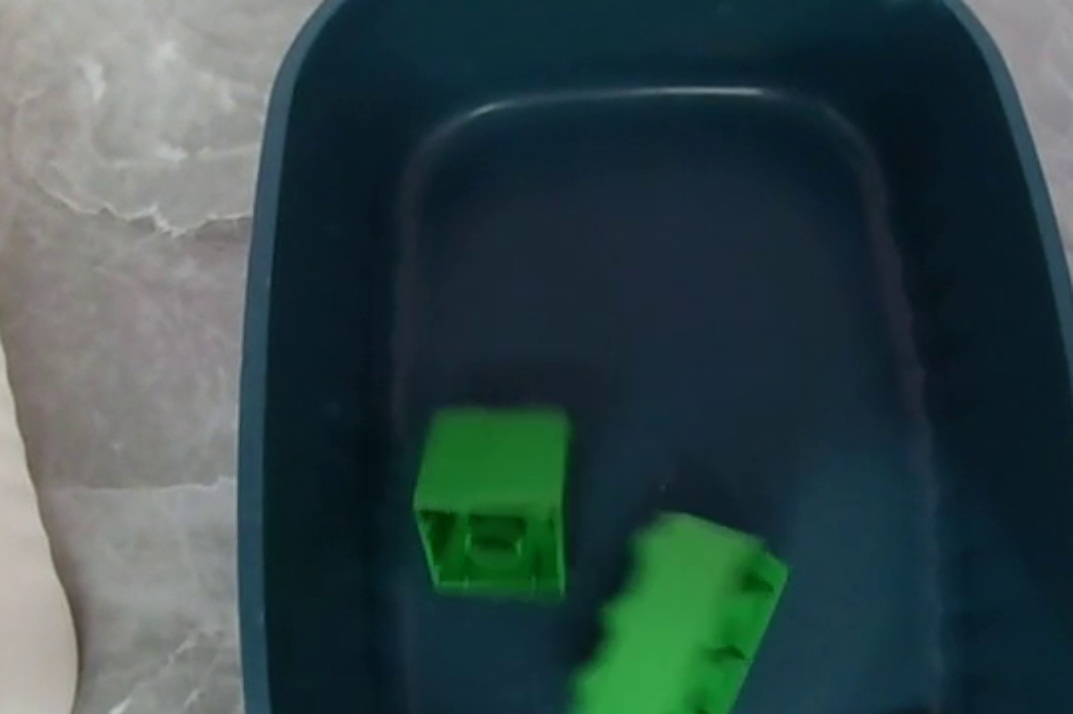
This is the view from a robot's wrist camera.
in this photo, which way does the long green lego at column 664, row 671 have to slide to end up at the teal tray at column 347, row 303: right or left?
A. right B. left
B.
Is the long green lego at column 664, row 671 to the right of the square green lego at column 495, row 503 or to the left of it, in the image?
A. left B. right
B.
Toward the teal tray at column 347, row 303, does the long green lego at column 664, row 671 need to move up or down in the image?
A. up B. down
A.
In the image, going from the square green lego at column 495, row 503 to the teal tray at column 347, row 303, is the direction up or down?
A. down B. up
B.
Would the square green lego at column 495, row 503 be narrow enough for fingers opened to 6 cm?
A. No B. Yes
B.
